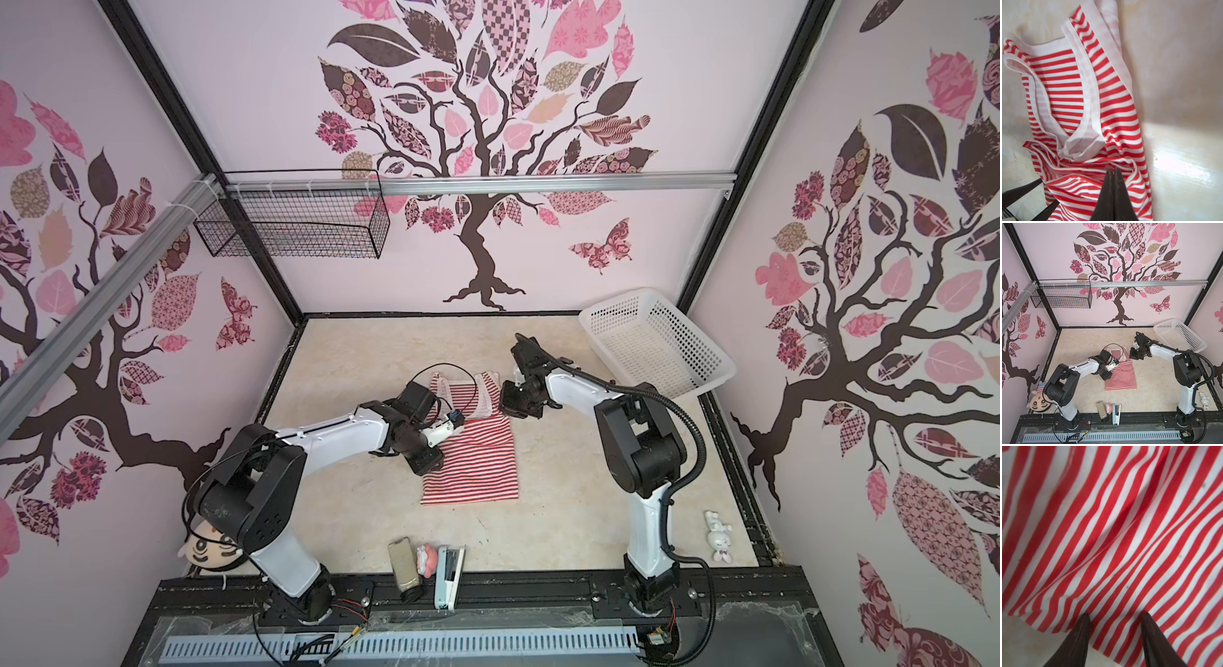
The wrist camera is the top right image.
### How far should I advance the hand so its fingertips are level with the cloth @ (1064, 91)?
10 centimeters in the pointing direction.

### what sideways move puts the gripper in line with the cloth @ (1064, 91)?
It comes to 6 centimeters to the left.

